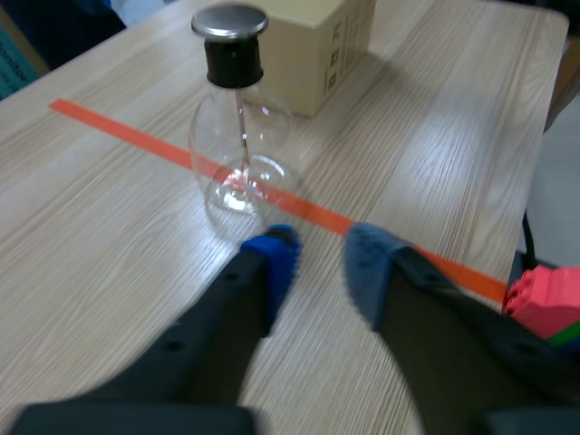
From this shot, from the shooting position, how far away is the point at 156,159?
1.218 feet

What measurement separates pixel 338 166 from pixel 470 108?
0.189 meters

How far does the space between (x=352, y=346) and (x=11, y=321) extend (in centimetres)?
25.8

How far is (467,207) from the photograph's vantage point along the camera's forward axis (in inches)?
12.92

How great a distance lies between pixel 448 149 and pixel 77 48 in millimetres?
553

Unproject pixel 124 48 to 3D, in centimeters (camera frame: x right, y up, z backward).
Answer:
(-24.5, 25.7, -51.3)

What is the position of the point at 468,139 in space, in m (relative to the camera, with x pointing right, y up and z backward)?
(0.190, 0.094, -0.385)

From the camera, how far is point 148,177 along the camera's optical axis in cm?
35.6

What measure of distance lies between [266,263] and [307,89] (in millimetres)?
308

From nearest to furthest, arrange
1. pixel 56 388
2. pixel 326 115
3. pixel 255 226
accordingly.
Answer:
pixel 56 388
pixel 255 226
pixel 326 115

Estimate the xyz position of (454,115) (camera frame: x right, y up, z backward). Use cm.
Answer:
(18.7, 12.7, -40.9)

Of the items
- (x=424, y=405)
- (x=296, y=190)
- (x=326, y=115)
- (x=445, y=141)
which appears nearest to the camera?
(x=424, y=405)

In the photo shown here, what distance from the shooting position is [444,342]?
0.088 metres

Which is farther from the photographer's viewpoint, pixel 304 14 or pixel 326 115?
pixel 326 115

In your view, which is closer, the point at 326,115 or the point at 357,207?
the point at 357,207

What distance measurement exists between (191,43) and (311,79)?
0.251 m

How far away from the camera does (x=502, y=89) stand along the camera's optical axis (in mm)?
440

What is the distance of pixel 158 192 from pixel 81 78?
255 millimetres

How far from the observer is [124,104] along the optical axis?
0.429 metres

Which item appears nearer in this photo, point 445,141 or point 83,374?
point 83,374

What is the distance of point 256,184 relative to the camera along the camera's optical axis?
308mm

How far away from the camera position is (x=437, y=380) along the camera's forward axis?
91mm

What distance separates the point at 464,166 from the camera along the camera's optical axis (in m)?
0.361
